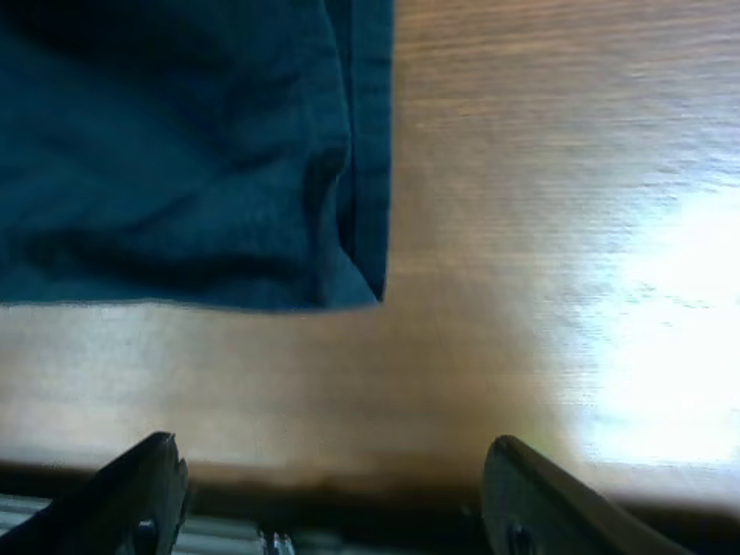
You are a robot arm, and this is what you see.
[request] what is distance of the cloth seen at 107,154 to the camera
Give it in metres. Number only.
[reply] 0.173
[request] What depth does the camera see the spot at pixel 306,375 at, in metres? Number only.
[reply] 0.232
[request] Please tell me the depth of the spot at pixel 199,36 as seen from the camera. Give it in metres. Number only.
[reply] 0.157
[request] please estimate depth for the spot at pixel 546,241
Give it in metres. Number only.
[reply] 0.183
